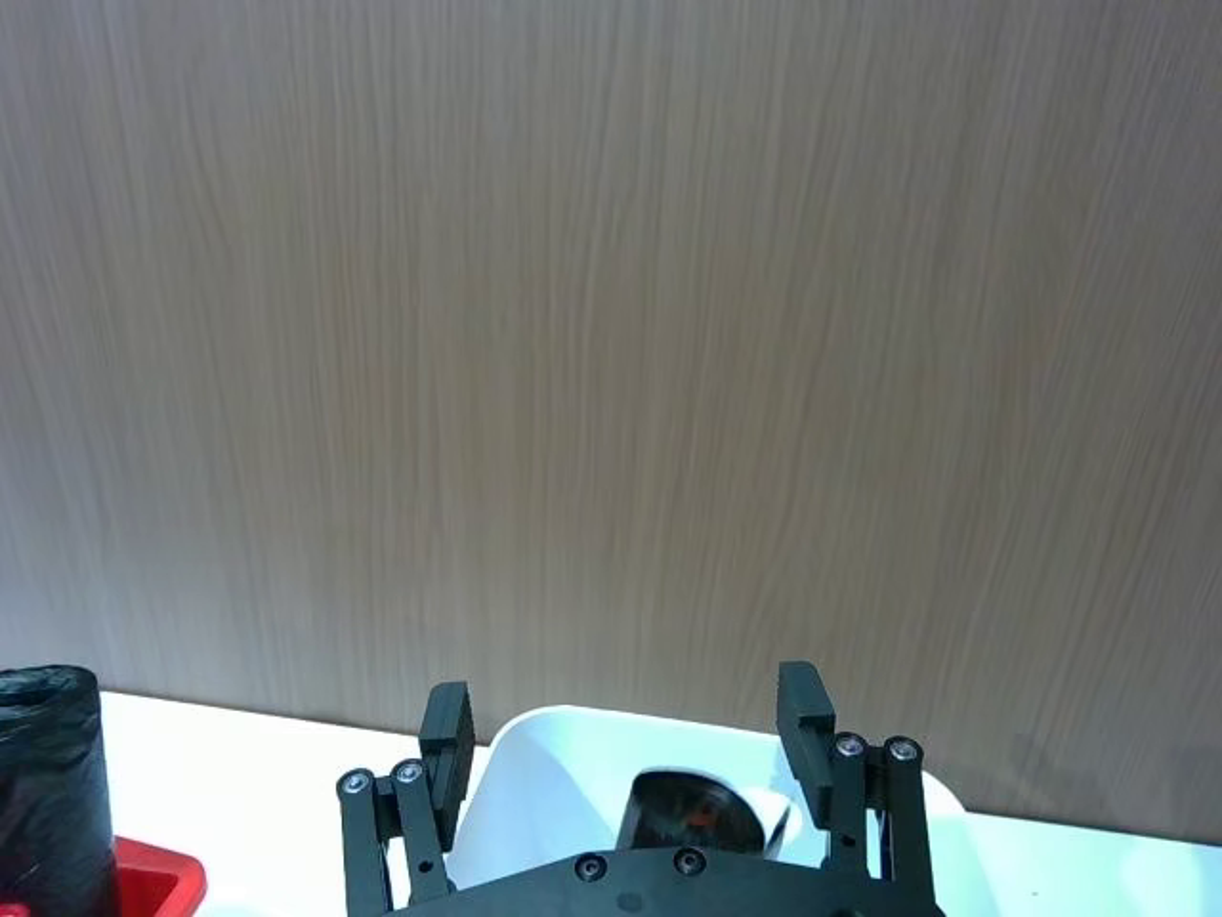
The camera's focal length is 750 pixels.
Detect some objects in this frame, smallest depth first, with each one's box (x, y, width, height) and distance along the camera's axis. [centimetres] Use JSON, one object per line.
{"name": "black plastic bag", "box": [0, 667, 118, 250], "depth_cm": 25.5}
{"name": "white plastic bin", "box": [447, 707, 548, 208], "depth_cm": 33.7}

